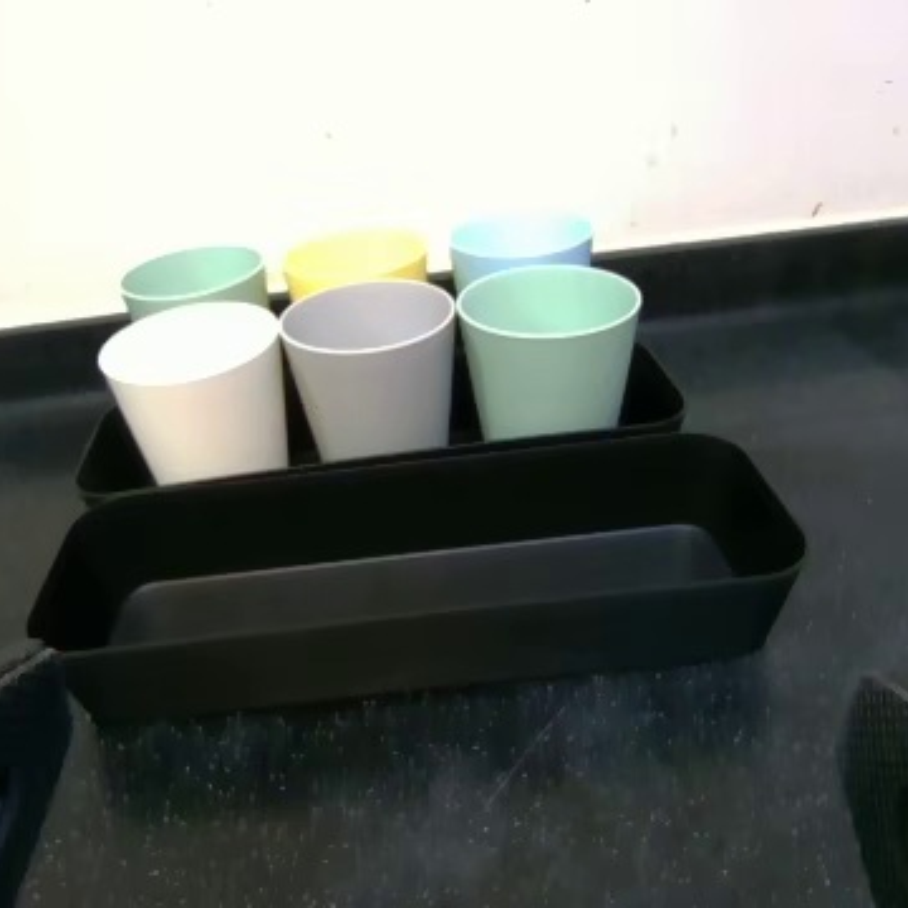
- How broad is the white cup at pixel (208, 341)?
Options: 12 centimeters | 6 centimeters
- 6 centimeters
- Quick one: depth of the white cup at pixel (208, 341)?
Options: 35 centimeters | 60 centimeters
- 35 centimeters
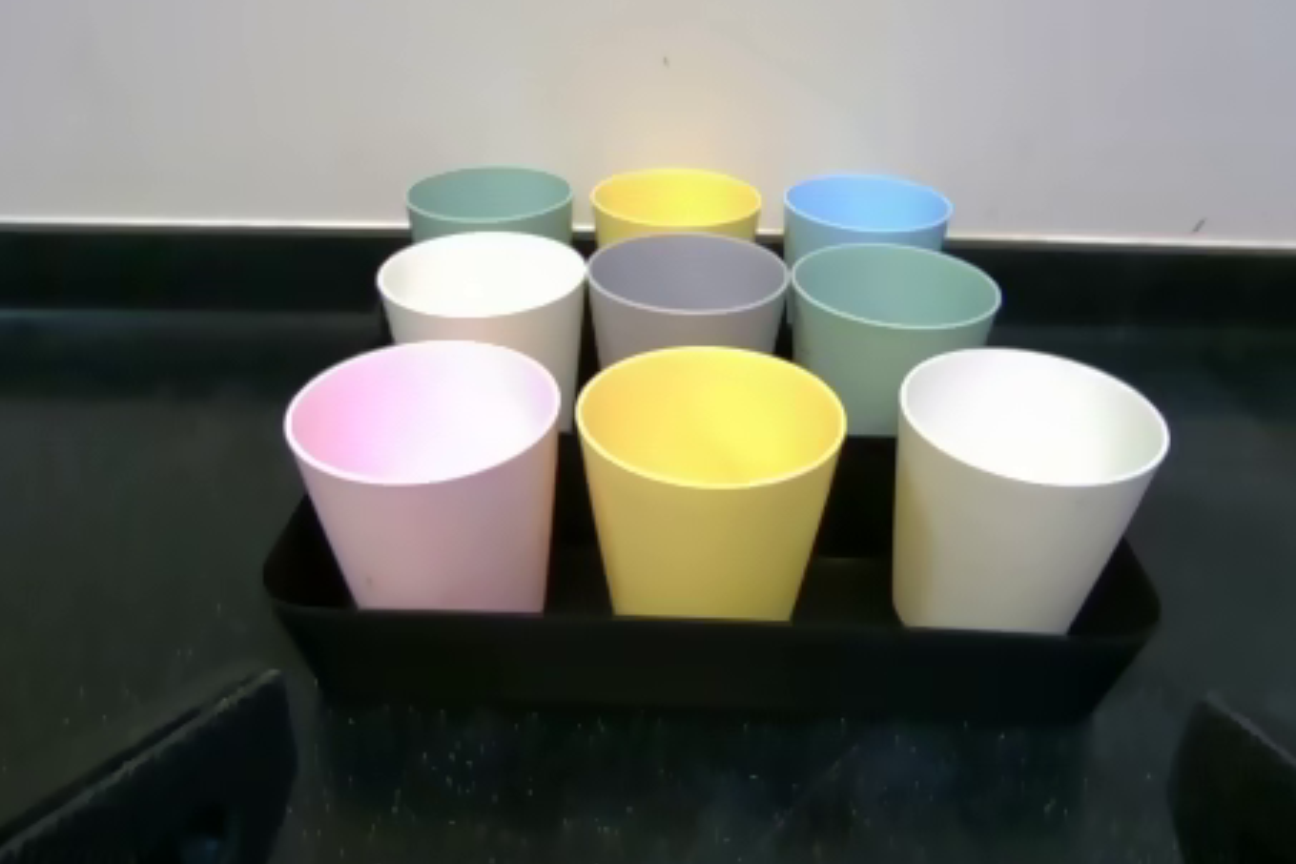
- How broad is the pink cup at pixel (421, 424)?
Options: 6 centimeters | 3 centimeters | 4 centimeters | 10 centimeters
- 6 centimeters
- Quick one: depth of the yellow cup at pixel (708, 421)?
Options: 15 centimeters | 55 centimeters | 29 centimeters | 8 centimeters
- 29 centimeters
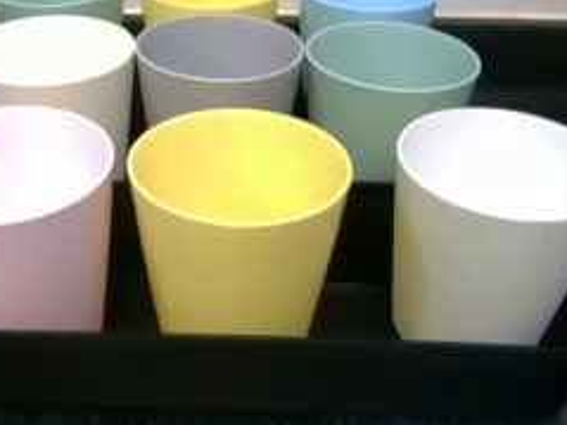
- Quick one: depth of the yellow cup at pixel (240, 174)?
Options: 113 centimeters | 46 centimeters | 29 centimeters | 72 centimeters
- 29 centimeters
